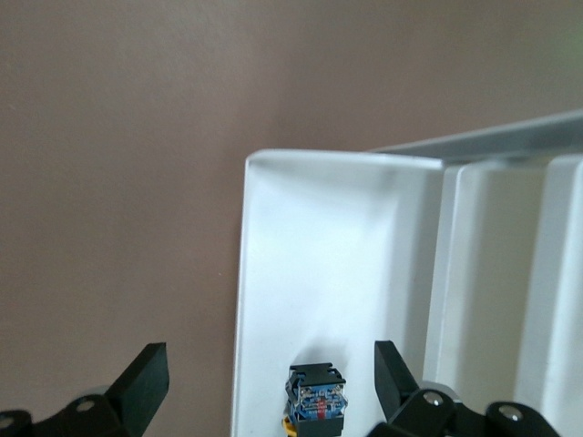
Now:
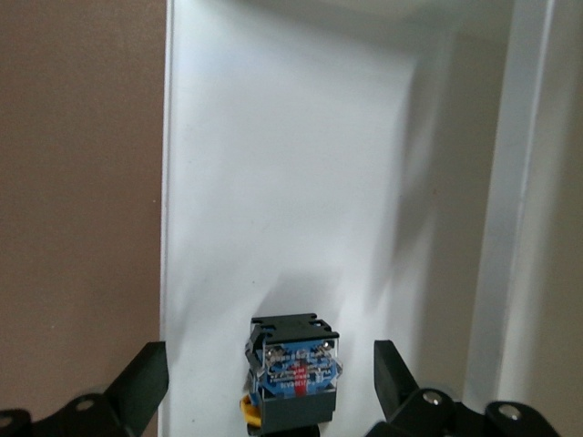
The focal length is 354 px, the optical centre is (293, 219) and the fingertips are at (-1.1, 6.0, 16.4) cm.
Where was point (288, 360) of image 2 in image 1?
[313, 396]
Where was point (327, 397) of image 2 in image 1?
[338, 421]
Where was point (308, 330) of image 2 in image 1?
[326, 377]
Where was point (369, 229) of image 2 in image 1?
[367, 309]
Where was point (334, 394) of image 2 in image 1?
[342, 419]
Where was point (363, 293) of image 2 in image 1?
[363, 352]
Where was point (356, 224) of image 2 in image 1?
[358, 306]
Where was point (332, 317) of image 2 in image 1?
[342, 368]
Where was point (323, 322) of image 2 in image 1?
[336, 371]
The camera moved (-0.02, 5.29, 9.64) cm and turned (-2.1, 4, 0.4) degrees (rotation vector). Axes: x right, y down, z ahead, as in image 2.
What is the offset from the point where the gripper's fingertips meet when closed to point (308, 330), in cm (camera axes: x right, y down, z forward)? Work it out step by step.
Same point in image 1: (326, 377)
Lens distortion: small
Without the rotation = (326, 377) rotated by (2.1, -4, -0.4) degrees = (302, 361)
Disparity in y = 361 − 330 = 31 px
Pixels from centre = 361 − 219 = 142 px
Depth = (focal length × move down − pixels from centre × move ahead) ÷ disparity = (354 × 5.29 − 142 × 9.64) ÷ 31 = (1872.66 − 1368.88) ÷ 31 = 503.78 ÷ 31 = 16.3 cm
Right of the camera = (x − centre x) × depth ÷ focal length = (308 − 293) × 16.3 ÷ 354 = 0.7 cm
Down from the camera = (y − centre y) × depth ÷ focal length = (330 − 219) × 16.3 ÷ 354 = 5.1 cm
Offset = (right, down, depth) − fingertips = (0.7, 5.1, 16.3) − (-1.1, 6.0, 16.4) = (1.8, -0.9, -0.1) cm
Between the fingers? yes
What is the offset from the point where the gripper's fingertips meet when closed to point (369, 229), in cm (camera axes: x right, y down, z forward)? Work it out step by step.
Same point in image 1: (367, 309)
Lens distortion: small
Without the rotation = (367, 309) rotated by (2.1, -4, -0.4) degrees = (342, 294)
Disparity in y = 294 − 229 = 65 px
Pixels from centre = 294 − 219 = 75 px
Depth = (focal length × move down − pixels from centre × move ahead) ÷ disparity = (354 × 5.29 − 75 × 9.64) ÷ 65 = (1872.66 − 723) ÷ 65 = 1149.66 ÷ 65 = 17.7 cm
Right of the camera = (x − centre x) × depth ÷ focal length = (369 − 293) × 17.7 ÷ 354 = 3.8 cm
Down from the camera = (y − centre y) × depth ÷ focal length = (229 − 219) × 17.7 ÷ 354 = 0.5 cm
Offset = (right, down, depth) − fingertips = (3.8, 0.5, 17.7) − (-1.1, 6.0, 16.4) = (4.9, -5.5, 1.3) cm
Between the fingers? no
